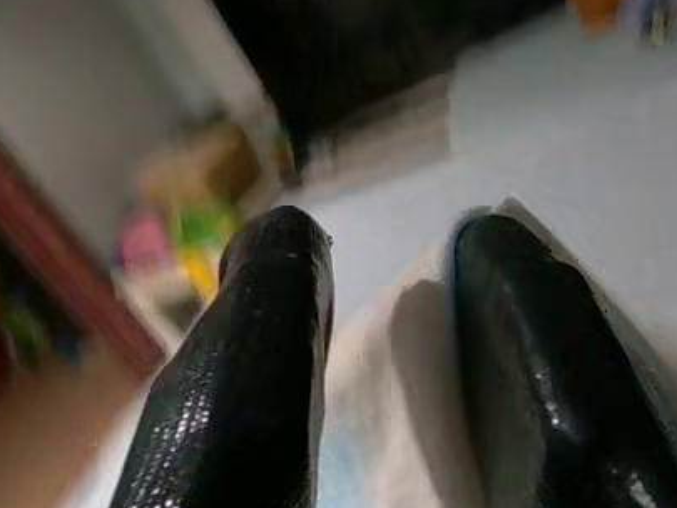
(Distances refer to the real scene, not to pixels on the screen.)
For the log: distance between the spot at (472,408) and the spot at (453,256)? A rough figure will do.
about 2 cm

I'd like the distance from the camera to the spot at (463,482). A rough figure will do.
about 9 cm

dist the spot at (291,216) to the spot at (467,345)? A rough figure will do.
about 3 cm

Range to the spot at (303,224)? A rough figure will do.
about 9 cm

